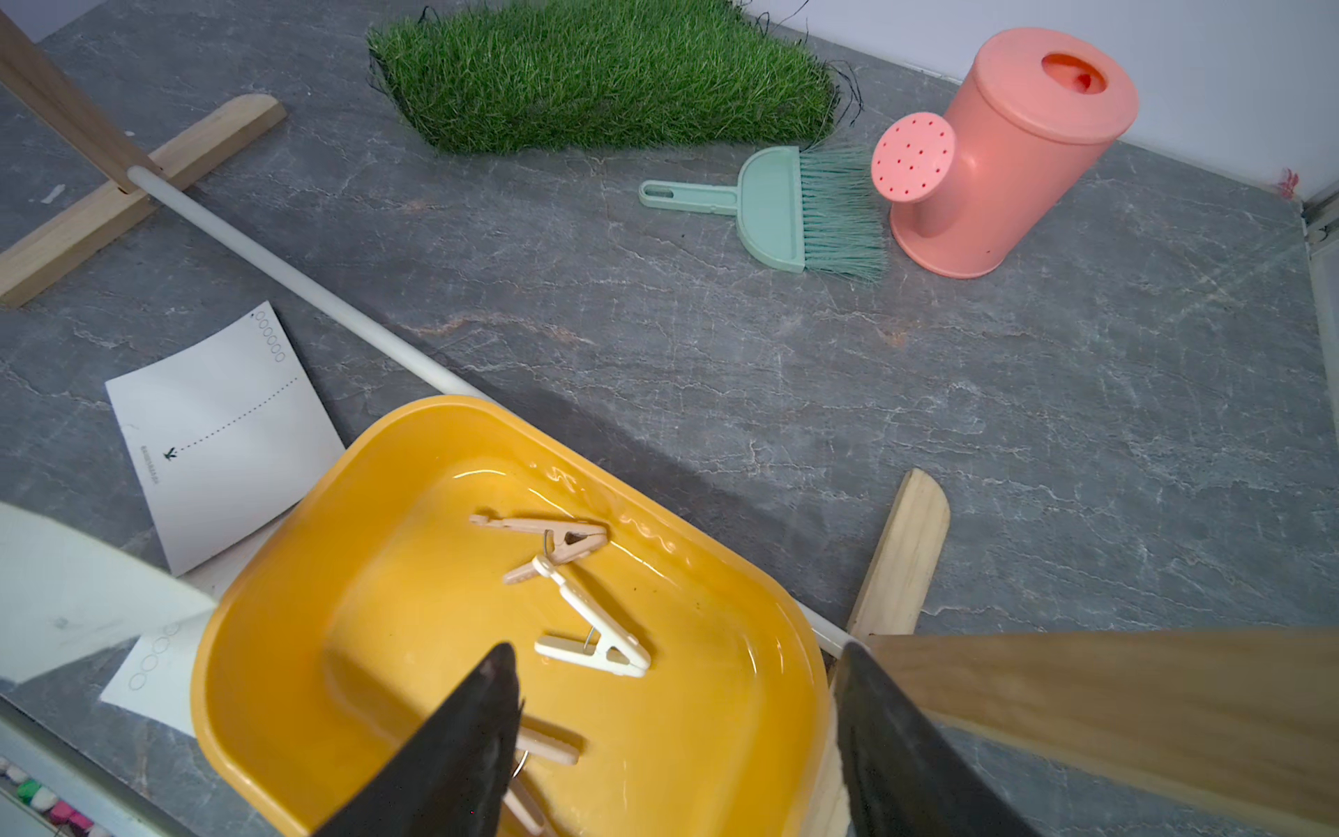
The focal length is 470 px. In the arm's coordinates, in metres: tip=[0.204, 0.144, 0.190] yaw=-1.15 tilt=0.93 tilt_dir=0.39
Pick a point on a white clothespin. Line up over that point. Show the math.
White clothespin: at (616, 655)
Spot straight below the gripper: (661, 666)
Error right in the image ~ -0.024 m
Error up in the image ~ 0.005 m
Image right, in the arm's axes = (cos(yaw), sin(yaw)) = (cos(-1.15), sin(-1.15)) = (0.408, -0.913)
Image up, in the arm's axes = (-sin(yaw), cos(yaw)) = (0.913, 0.408)
Move = error right * image right + error up * image up = -0.024 * (0.408, -0.913) + 0.005 * (0.913, 0.408) = (-0.005, 0.024) m
New position = tip + move = (0.204, 0.144) + (-0.005, 0.024) = (0.199, 0.168) m
Distance to move = sqrt((-0.005)**2 + 0.024**2) = 0.025 m
Lined up already (within 0.02 m)? 0.025 >= 0.02, so no
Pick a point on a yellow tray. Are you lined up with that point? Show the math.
Yellow tray: at (369, 605)
Spot straight below the gripper: (661, 666)
Error right in the image ~ -0.159 m
Error up in the image ~ 0.026 m
Image right, in the arm's axes = (cos(yaw), sin(yaw)) = (cos(-1.15), sin(-1.15)) = (0.408, -0.913)
Image up, in the arm's axes = (-sin(yaw), cos(yaw)) = (0.913, 0.408)
Move = error right * image right + error up * image up = -0.159 * (0.408, -0.913) + 0.026 * (0.913, 0.408) = (-0.041, 0.156) m
New position = tip + move = (0.204, 0.144) + (-0.041, 0.156) = (0.163, 0.300) m
Distance to move = sqrt((-0.041)**2 + 0.156**2) = 0.161 m
Lined up (within 0.02 m)? 0.161 >= 0.02, so no
